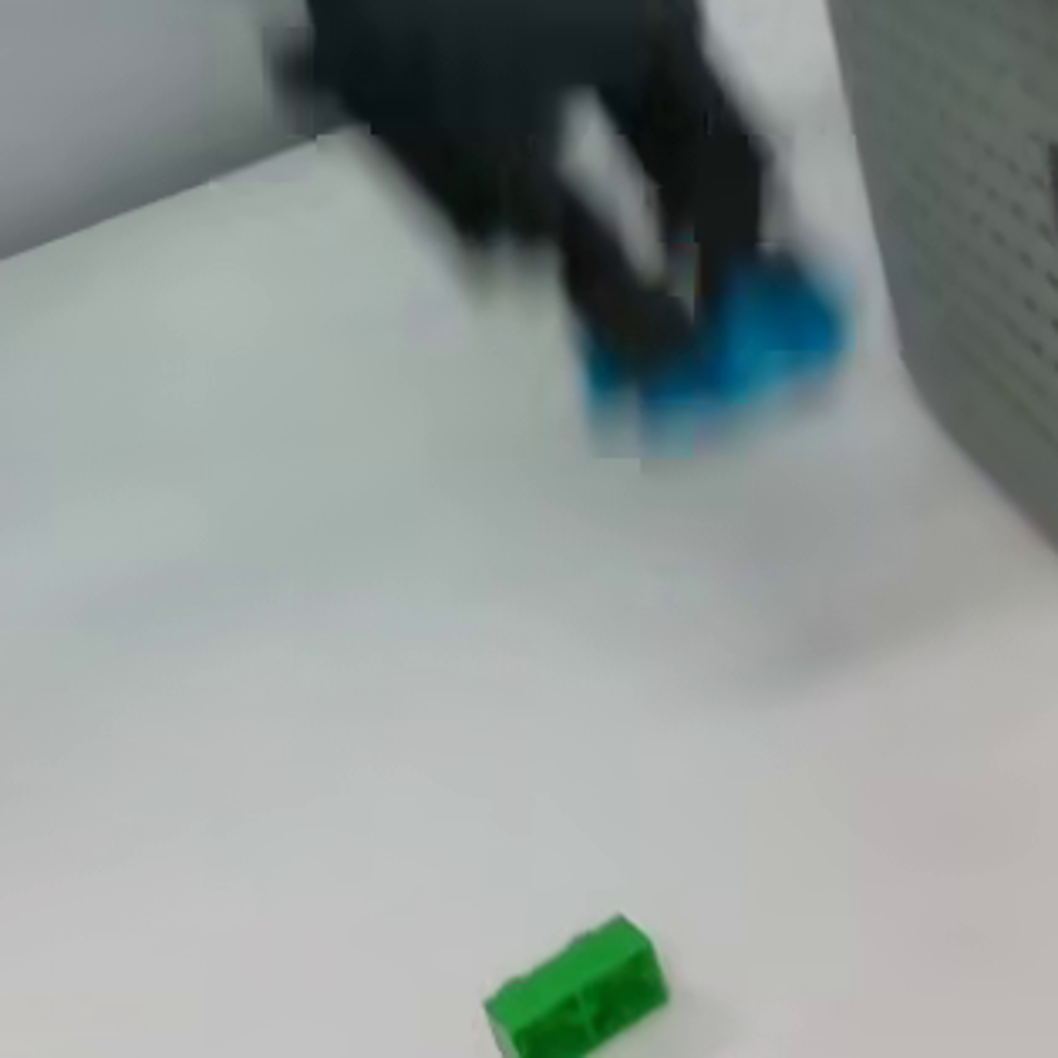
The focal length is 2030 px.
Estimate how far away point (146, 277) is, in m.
0.72
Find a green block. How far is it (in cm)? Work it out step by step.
Pixel: (587, 995)
Opposite edges: (503, 1049), (656, 951)
Apparent size = √((656 − 503)² + (1049 − 951)²) = 182 px
Physical size ≈ 3.4 cm
Depth = focal length × physical size ÷ apparent size = 2030 × 3.4 ÷ 182 = 37.9 cm
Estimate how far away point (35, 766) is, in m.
0.49
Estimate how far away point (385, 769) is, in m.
0.45
